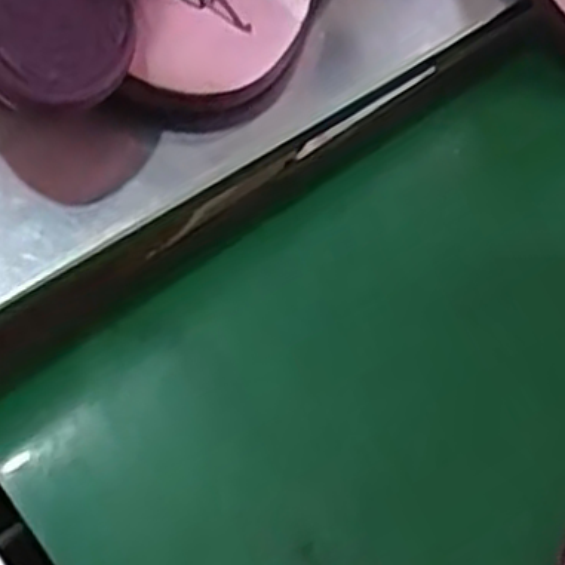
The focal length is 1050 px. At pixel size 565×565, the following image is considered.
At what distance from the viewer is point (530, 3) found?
654 mm

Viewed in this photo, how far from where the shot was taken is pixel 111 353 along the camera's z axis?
22.49 inches

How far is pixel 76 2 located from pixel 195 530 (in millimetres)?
283

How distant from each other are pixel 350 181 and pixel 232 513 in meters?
0.210

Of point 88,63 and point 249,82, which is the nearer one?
point 88,63

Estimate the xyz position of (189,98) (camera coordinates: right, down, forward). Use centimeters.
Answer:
(-5.3, -10.6, 60.3)

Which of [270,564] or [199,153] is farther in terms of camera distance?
[199,153]

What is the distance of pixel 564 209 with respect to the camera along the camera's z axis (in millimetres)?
626

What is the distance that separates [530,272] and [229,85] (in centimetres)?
19.5

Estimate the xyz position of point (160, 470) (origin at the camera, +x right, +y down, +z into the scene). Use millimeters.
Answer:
(-62, 94, 547)

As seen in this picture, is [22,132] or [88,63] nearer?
[88,63]

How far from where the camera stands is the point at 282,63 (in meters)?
0.617

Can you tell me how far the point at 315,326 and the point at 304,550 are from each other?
117 mm

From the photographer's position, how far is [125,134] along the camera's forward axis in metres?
0.623

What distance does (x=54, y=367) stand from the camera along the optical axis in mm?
572

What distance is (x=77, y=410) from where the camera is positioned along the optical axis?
553 millimetres

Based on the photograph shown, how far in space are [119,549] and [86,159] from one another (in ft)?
0.753

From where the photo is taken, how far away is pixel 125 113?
614mm

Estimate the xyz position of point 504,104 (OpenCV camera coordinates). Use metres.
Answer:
(0.133, -0.108, 0.652)

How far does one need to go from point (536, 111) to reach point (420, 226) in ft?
0.339

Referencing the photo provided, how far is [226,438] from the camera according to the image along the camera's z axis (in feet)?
1.831
